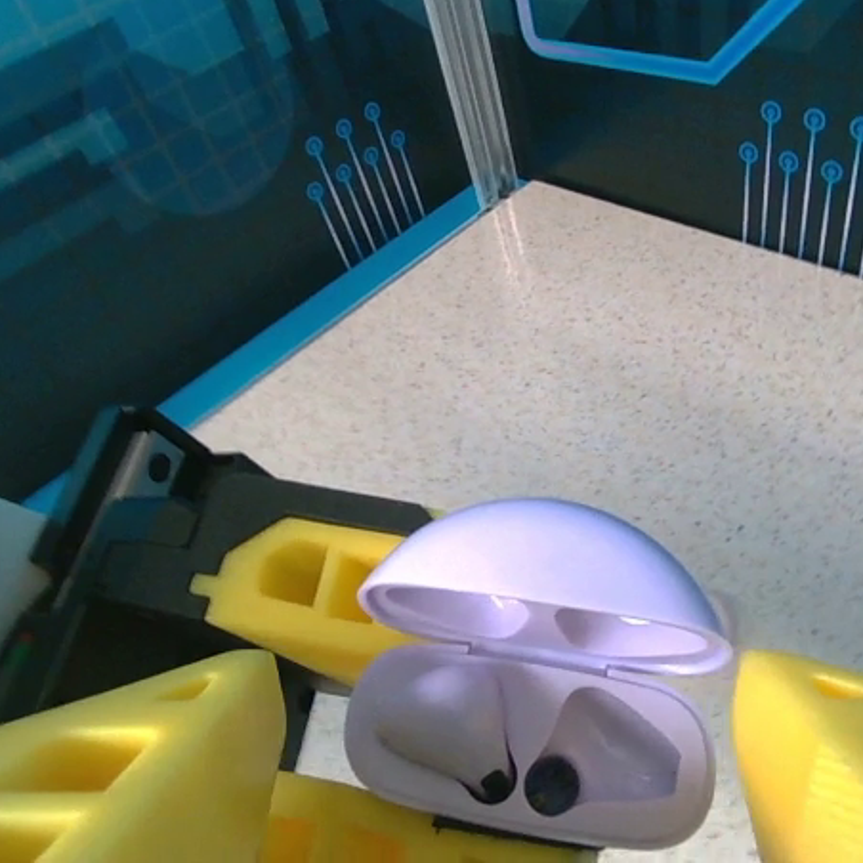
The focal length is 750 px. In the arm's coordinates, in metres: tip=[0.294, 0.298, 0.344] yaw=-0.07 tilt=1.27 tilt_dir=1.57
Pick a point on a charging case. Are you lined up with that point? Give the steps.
Charging case: at (531, 787)
Going straight down, the gripper lands at: (527, 737)
Gap right in the picture ≈ -0.001 m
Gap up in the picture ≈ -0.005 m
Picture right, in the arm's axes = (cos(yaw), sin(yaw)) = (cos(-0.07), sin(-0.07)) = (0.998, -0.070)
Picture up, in the arm's axes = (-sin(yaw), cos(yaw)) = (0.070, 0.998)
Move = gap right * picture right + gap up * picture up = -0.001 * (0.998, -0.070) + (-0.005) * (0.070, 0.998) = (-0.001, -0.005) m
Goal = tip + move = (0.294, 0.298) + (-0.001, -0.005) = (0.293, 0.293) m
Distance to move = sqrt((-0.001)^2 + (-0.005)^2) = 0.005 m
Lined up (within 0.02 m)? 0.005 < 0.02, so yes
